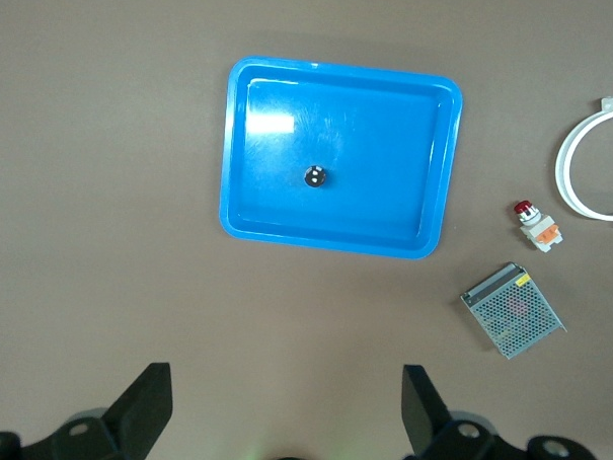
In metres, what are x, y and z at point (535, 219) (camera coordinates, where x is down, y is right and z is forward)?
(-0.016, 0.340, 0.576)

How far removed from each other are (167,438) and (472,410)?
0.54 metres

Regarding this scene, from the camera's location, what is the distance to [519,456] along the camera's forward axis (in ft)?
0.33

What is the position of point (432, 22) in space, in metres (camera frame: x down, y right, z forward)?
(-0.296, 0.180, 0.561)

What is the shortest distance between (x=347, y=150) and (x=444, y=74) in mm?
177

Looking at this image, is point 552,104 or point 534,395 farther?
point 534,395

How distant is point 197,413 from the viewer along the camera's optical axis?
0.69 m

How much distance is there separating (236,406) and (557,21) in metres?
0.78

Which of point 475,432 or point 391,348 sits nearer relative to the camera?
point 475,432

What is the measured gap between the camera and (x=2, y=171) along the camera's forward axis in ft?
2.06

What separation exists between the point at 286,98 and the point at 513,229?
1.322ft

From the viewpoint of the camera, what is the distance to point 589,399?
650mm

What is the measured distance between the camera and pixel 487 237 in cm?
61.0

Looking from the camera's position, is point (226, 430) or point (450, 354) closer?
point (450, 354)

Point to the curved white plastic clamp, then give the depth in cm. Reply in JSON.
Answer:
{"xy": [563, 167], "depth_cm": 56.6}

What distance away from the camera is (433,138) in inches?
23.10

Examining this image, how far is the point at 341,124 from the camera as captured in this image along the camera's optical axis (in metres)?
0.59

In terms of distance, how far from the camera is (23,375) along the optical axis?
2.271 ft
